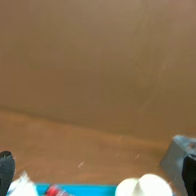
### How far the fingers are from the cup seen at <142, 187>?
25.5 centimeters in a straight line.

